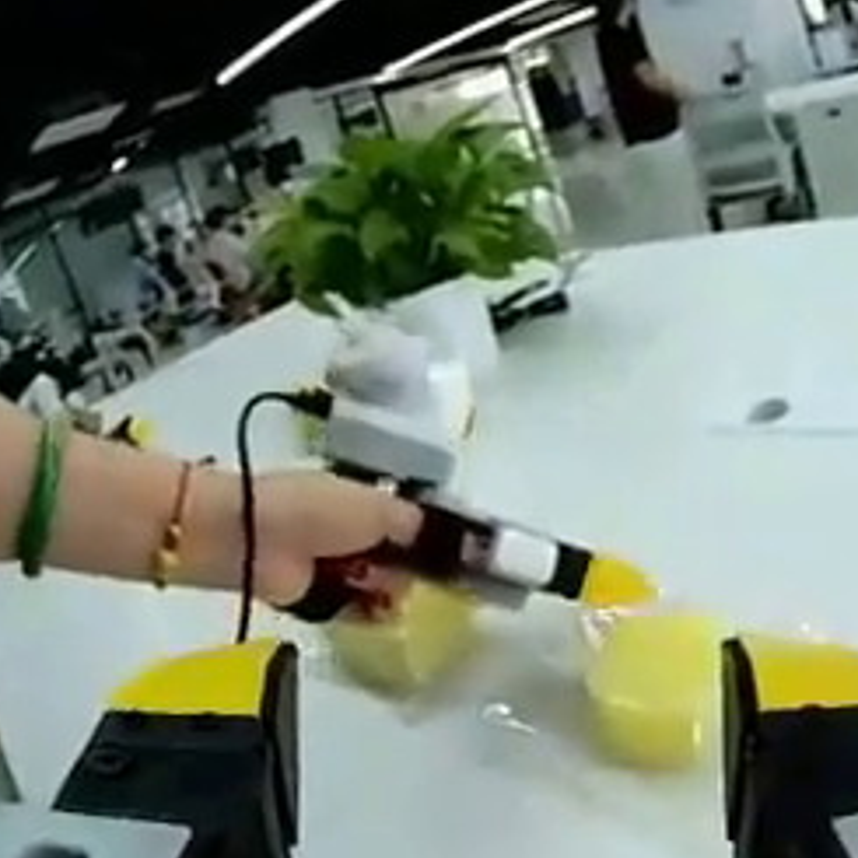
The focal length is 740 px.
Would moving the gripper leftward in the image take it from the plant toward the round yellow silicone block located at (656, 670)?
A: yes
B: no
B: no
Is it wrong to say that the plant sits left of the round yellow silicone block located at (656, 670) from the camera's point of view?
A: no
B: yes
A: no
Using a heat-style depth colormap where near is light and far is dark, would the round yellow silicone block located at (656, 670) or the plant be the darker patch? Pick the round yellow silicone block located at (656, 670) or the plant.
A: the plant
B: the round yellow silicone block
A: the plant
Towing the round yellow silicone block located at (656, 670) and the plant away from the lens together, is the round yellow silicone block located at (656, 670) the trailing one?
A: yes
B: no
A: yes
